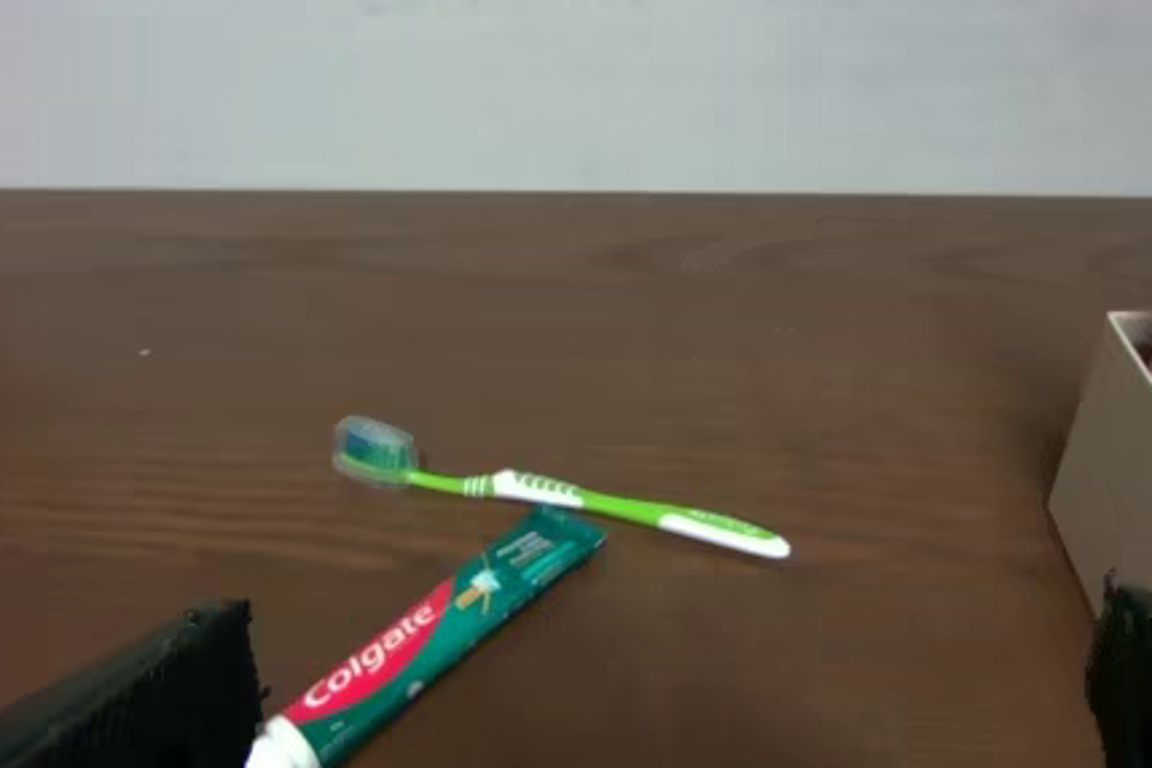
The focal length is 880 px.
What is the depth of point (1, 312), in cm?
48.7
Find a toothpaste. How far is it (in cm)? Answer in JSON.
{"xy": [347, 704], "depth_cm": 25.5}
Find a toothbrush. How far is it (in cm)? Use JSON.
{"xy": [371, 447], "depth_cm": 35.7}
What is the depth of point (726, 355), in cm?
44.6
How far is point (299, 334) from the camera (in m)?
0.466
